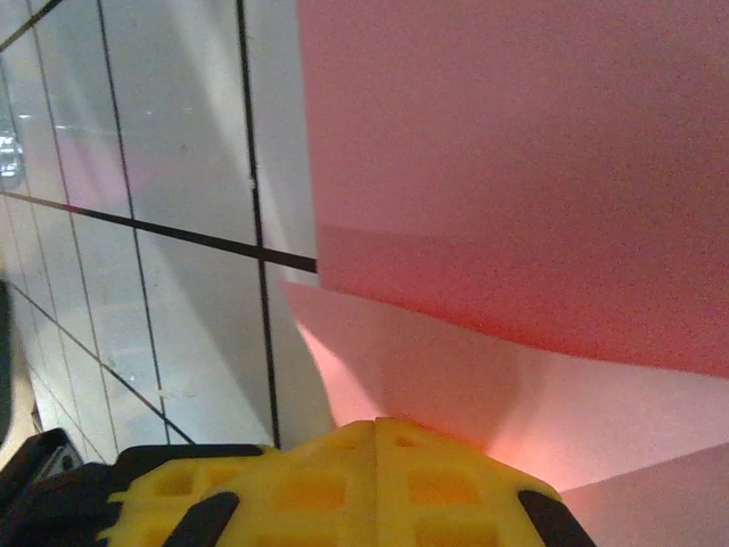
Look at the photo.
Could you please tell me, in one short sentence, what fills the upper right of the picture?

It is a smooth, pink, sheet-like material.

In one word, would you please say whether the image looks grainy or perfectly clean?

Grainy

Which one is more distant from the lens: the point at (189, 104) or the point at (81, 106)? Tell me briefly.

The point at (81, 106), by depth.

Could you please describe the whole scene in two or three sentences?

A yellow and black gripper reaches in from the bottom of the picture, close to pink, sheet-like material that fills much of the right side. To the left is a shiny white surface crossed by dark lines, like tiles. Bright light and shadows fall across the scene.

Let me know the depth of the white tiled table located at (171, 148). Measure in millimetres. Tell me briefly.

Roughly 161 mm.

